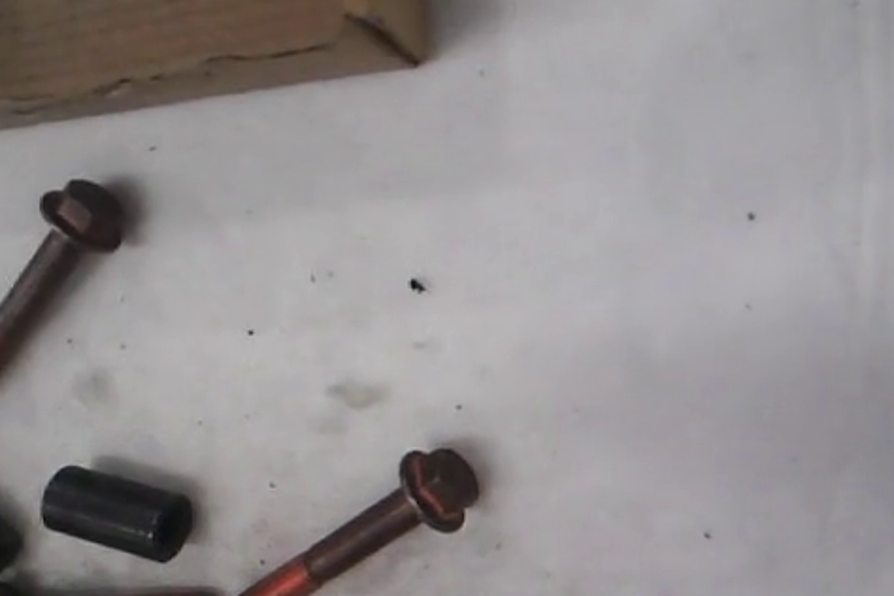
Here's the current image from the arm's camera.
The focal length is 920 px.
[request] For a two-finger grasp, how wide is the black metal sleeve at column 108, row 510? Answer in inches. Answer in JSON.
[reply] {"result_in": 0.7}
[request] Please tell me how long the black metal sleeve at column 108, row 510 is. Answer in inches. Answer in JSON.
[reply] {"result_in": 1.5}
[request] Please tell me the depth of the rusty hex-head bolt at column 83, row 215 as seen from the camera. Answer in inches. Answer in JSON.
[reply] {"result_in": 8.8}
